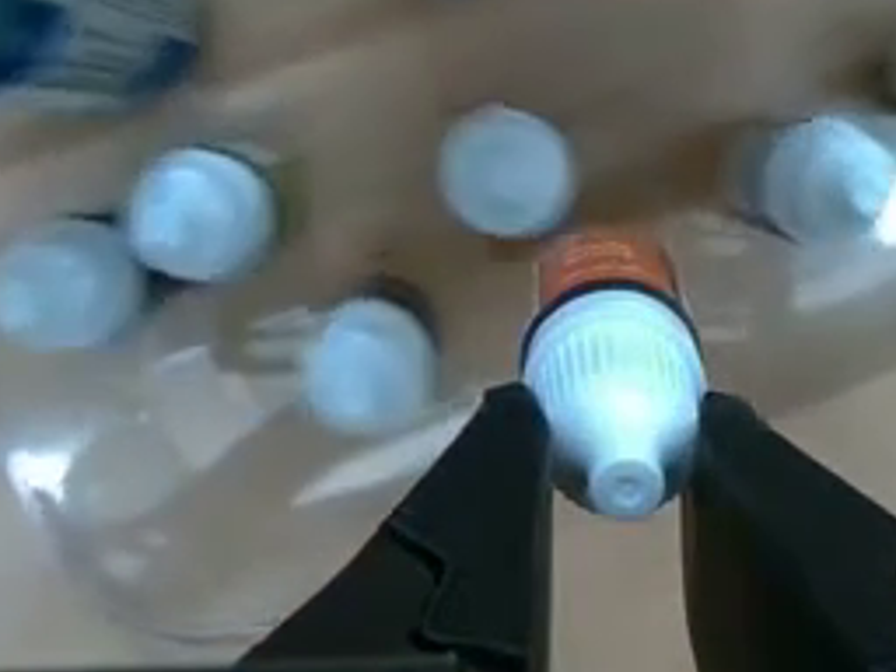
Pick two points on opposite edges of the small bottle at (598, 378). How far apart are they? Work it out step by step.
Physical span ≈ 1.6 cm
Edge pixels: (536, 399), (698, 345)
Span in pixels = sqrt((698 - 536)^2 + (399 - 345)^2) = 171 px
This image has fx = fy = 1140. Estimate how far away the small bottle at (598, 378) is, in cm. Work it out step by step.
Distance from the camera = focal length * physical span / span in pixels = 1140 * 1.6 / 171 = 10.7 cm
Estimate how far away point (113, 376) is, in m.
0.192
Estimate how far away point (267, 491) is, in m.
0.196
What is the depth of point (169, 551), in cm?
19.7
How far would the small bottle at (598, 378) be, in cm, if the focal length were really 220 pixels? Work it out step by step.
Distance from the camera = focal length * physical span / span in pixels = 220 * 1.6 / 171 = 2.1 cm
